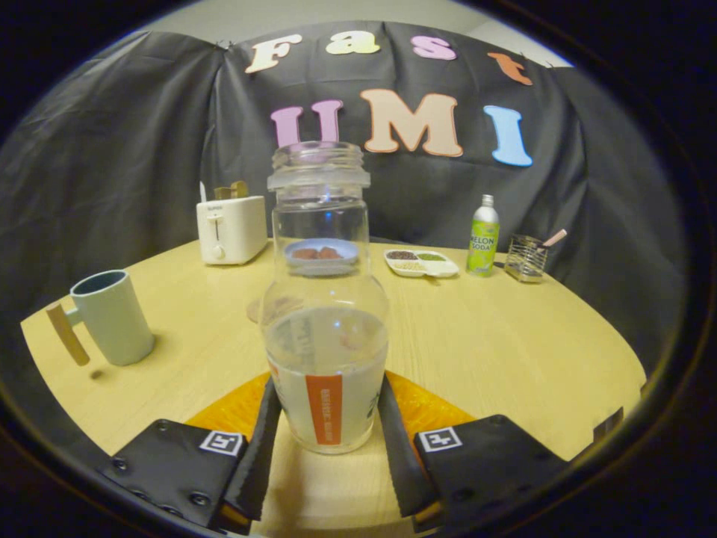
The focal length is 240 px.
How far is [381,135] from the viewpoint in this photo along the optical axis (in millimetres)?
757

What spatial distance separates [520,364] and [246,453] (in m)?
0.291

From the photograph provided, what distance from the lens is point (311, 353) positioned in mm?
88

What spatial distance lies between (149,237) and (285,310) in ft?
3.154

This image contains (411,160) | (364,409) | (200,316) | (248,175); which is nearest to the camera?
(364,409)

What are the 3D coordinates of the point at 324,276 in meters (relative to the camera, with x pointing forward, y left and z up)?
(0.089, 0.012, -0.003)

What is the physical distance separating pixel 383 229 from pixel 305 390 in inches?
33.79

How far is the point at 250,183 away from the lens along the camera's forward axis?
93.5 centimetres

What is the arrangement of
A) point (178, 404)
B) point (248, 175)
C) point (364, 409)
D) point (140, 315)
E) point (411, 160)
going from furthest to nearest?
1. point (248, 175)
2. point (411, 160)
3. point (140, 315)
4. point (178, 404)
5. point (364, 409)

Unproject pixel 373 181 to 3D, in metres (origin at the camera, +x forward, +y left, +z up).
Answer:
(0.841, -0.062, 0.367)

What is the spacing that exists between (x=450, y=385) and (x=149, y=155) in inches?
45.41

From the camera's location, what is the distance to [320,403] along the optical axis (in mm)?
95

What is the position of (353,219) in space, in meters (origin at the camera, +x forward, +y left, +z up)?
(0.089, 0.002, 0.021)

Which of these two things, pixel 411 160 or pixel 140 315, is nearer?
pixel 140 315

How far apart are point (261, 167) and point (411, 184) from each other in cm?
62.1

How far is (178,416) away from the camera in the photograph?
0.129 meters

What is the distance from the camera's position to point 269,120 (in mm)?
804

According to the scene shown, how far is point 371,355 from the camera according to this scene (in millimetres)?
97

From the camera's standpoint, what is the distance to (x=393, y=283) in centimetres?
43.8

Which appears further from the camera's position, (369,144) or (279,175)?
(369,144)

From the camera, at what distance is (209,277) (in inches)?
17.59

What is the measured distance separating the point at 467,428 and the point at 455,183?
87.0cm

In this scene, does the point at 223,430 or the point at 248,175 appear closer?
the point at 223,430
